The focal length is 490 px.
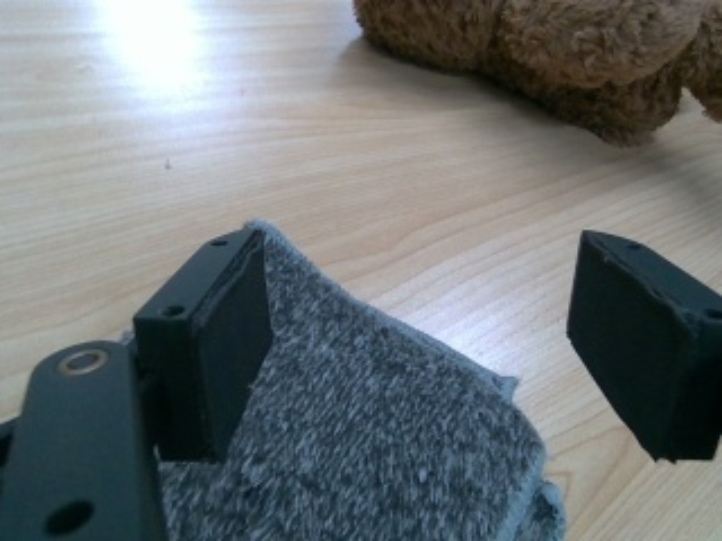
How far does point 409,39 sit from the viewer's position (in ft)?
1.112

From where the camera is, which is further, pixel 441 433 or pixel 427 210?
pixel 427 210

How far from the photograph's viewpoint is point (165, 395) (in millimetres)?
76

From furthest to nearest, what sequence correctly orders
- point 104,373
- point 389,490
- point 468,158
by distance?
point 468,158
point 389,490
point 104,373

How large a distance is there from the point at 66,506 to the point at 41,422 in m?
0.015

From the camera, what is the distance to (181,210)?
0.744ft

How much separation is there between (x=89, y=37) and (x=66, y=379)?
0.303m

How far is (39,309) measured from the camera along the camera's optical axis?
0.184 m

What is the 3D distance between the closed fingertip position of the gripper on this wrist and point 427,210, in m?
0.157

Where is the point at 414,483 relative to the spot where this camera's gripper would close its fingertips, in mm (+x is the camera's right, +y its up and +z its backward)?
(5, -70, -43)

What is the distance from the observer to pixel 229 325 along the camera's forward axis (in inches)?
3.36

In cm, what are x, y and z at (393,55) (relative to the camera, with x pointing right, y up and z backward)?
(2.5, 16.1, -36.4)

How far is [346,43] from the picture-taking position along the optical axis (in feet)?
1.179

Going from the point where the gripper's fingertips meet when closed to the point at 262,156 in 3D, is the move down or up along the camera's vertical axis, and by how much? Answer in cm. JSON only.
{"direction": "up", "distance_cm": 5.5}

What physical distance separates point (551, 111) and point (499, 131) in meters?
0.059

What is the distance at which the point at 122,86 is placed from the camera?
27.6 centimetres

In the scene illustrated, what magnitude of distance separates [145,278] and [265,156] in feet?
0.310

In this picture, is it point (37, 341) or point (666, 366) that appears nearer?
point (666, 366)

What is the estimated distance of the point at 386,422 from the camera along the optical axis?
0.160 m

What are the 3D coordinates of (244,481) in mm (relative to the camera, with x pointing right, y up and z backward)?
(-33, -60, -142)

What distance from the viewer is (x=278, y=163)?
26.0 centimetres

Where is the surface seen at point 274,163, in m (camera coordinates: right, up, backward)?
(-0.045, 0.056, -0.259)

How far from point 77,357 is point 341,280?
14.8 cm

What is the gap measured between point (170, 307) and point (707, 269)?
30.7 centimetres

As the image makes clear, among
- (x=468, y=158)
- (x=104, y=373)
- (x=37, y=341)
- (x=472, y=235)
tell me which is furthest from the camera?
(x=468, y=158)

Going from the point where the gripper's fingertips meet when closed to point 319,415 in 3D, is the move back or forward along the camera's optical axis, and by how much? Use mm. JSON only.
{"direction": "forward", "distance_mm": 52}

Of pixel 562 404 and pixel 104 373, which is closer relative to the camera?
pixel 104 373
